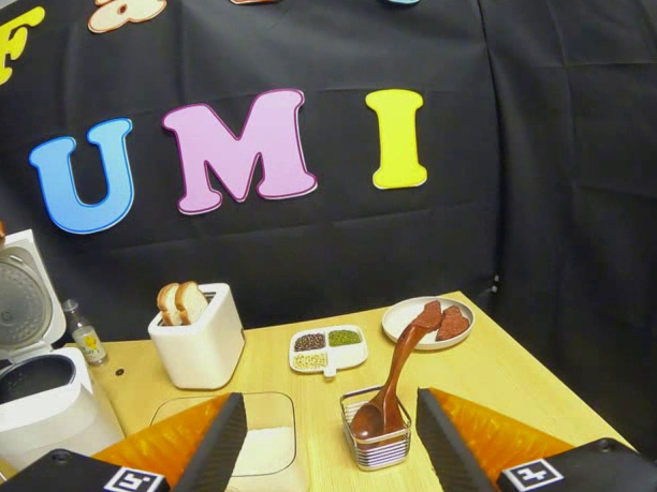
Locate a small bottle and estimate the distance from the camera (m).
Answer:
(85,334), 0.655 m

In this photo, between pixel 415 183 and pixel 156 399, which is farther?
pixel 415 183

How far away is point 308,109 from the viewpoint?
79.4cm

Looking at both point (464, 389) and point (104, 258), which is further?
point (104, 258)

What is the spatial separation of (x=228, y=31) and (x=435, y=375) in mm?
1011

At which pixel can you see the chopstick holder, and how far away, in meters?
(376,430), 0.365 meters

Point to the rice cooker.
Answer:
[29, 367]

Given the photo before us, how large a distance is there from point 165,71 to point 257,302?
752mm

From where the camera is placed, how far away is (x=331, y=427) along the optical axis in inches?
18.44

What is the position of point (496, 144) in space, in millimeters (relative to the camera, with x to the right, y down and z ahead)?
(504, -346, 901)

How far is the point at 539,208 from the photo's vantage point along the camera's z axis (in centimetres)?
83.0

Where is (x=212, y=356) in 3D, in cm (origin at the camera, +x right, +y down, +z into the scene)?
(-21.5, 23.3, 58.2)

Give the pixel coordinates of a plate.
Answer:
(399, 325)

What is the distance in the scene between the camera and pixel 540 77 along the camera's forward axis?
0.701 metres

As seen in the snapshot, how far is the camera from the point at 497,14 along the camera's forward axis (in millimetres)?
730

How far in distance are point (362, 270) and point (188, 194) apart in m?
0.515

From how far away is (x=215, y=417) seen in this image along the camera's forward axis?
0.373 feet

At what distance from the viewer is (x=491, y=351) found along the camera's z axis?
0.581 metres

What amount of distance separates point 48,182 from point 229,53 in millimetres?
625

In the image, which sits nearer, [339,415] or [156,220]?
[339,415]

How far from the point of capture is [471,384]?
0.507m
